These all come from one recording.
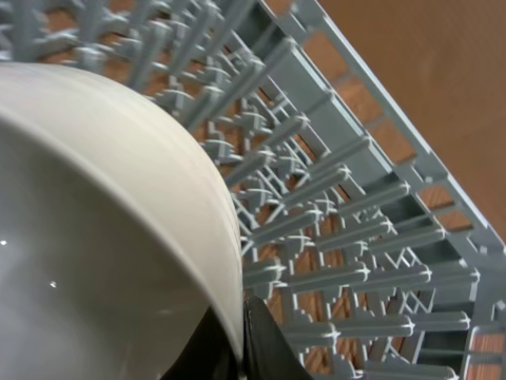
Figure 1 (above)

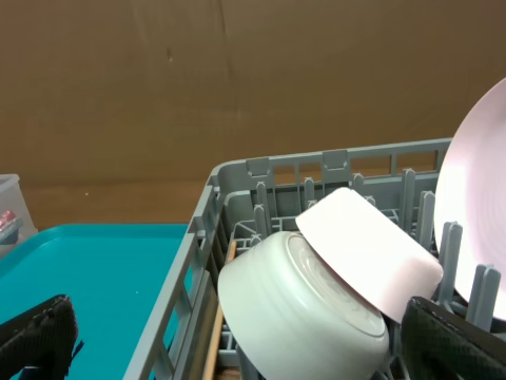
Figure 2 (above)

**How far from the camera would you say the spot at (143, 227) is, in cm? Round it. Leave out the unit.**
48

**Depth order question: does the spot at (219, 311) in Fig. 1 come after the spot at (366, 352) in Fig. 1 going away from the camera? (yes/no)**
No.

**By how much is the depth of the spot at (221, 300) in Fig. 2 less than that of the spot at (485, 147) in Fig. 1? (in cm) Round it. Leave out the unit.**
27

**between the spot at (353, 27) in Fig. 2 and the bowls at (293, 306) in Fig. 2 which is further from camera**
spot at (353, 27) in Fig. 2

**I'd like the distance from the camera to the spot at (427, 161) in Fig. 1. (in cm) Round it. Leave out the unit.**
28

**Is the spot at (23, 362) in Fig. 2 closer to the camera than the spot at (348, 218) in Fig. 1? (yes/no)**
Yes.

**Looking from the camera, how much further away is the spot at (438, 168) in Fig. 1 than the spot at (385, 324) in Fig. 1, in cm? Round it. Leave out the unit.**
4

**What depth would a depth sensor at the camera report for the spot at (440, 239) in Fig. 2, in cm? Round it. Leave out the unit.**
31

